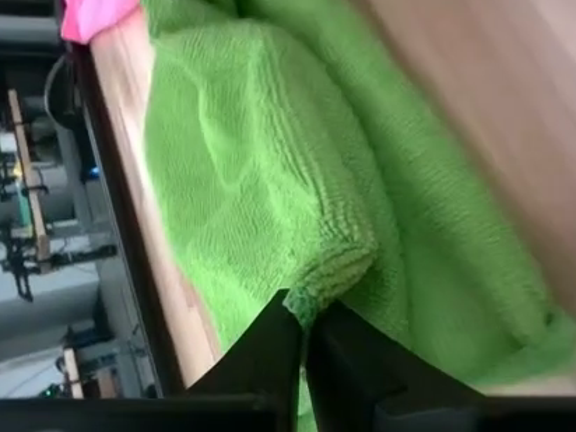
> The spot at pixel column 55, row 334 from the spot at pixel column 229, row 357, distance in m? Number only.
4.16
> The spot at pixel column 554, row 4 from the spot at pixel column 62, row 357, distance in m? Number only.
3.03
> The spot at pixel column 10, row 211 from the spot at pixel column 569, row 428, distance in m? Number only.
4.09
> Determine whether the spot at pixel column 10, row 211 is positioned farther from the camera than the spot at pixel column 62, row 357.
Yes.
> How far away from the viewer does the spot at pixel column 14, row 259 sit in m? Number only.
3.29
> Quick one: depth of the spot at pixel column 229, row 357 in m? Number only.
0.07
> the spot at pixel column 569, row 428 or the spot at pixel column 55, row 334 nearer to camera
spot at pixel column 569, row 428
> Report the depth value at the spot at pixel column 554, row 4. Measure in m. Number only.
0.09
